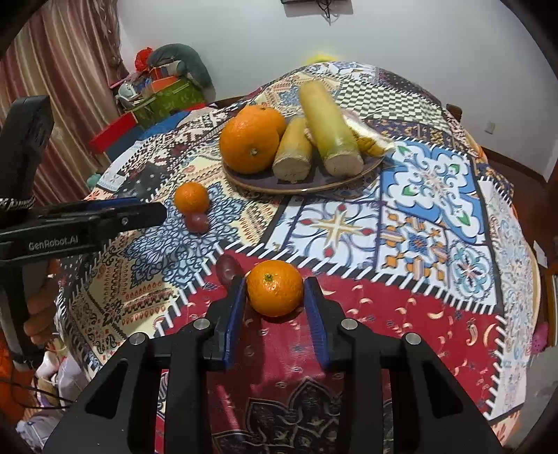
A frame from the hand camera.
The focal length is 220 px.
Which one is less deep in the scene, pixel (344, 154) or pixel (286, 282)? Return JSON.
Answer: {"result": "pixel (286, 282)"}
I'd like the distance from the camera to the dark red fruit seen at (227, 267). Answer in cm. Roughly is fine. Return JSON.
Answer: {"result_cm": 14}
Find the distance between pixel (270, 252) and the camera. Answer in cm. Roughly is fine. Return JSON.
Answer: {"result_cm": 16}
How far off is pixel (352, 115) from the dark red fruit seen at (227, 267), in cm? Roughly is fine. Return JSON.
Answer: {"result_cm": 21}
